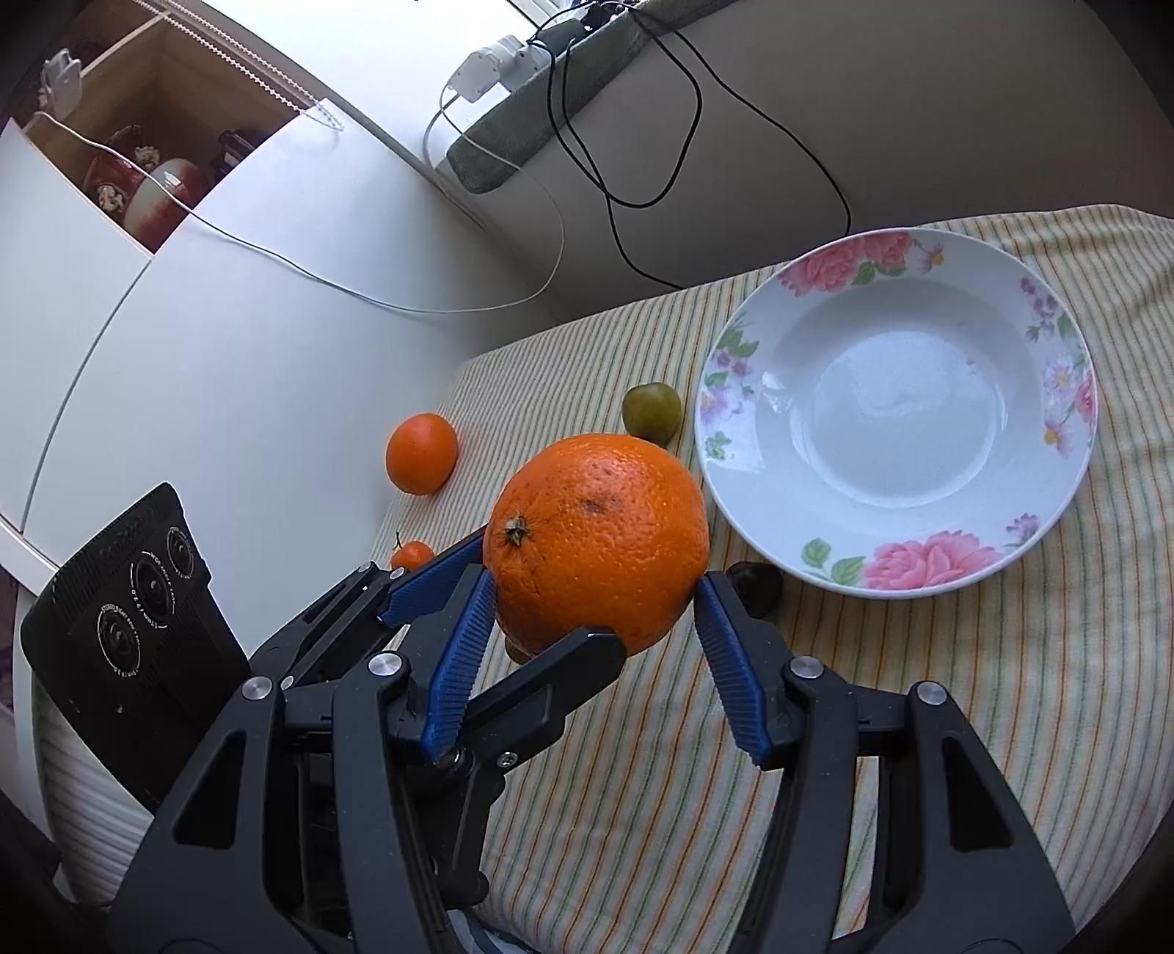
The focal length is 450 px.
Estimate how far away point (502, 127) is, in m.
0.393
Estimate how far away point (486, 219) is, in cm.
53.1
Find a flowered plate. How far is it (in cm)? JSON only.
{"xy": [894, 412], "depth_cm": 16.1}
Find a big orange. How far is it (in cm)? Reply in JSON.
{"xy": [596, 534], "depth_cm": 10.7}
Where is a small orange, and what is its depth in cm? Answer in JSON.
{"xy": [422, 448], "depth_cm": 37.3}
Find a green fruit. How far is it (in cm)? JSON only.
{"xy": [650, 405], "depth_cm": 23.4}
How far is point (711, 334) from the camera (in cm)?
26.4
